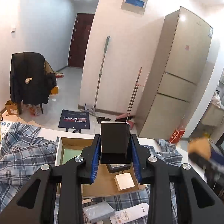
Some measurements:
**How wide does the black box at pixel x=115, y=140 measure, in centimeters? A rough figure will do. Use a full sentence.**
The black box at pixel x=115, y=140 has a width of 3 centimeters.

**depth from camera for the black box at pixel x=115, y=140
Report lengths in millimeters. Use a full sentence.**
The distance from the camera to the black box at pixel x=115, y=140 is 101 millimeters.

